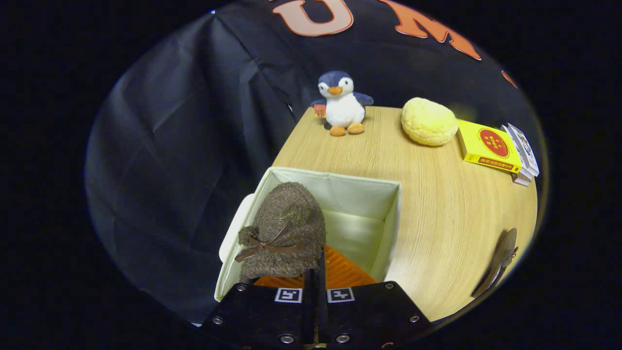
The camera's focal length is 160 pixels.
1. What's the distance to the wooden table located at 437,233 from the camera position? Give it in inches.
9.7 inches
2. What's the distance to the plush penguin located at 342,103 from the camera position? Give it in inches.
15.5 inches
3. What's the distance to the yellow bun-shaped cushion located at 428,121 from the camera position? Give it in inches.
11.5 inches
